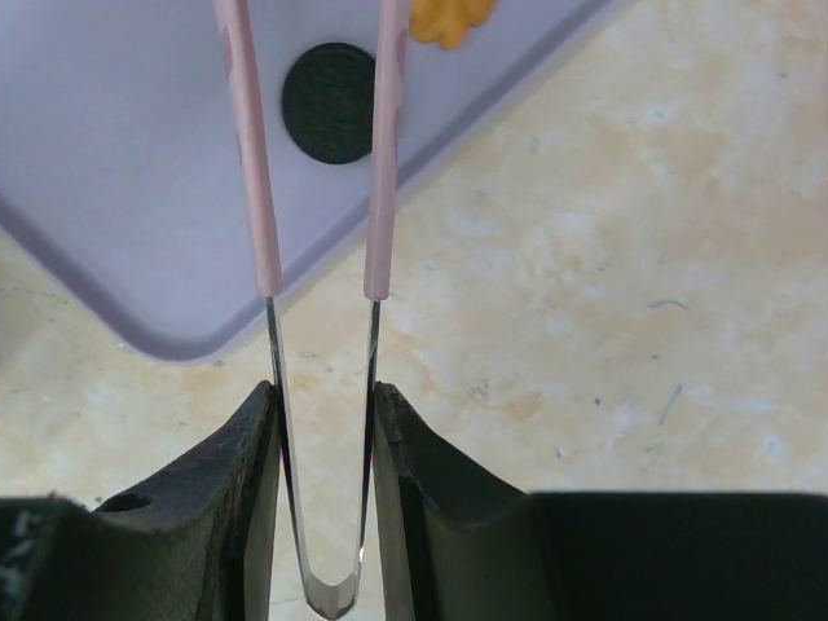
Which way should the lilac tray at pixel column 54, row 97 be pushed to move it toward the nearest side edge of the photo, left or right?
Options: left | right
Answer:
left
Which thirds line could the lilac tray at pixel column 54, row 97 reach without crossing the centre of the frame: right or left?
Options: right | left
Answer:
left
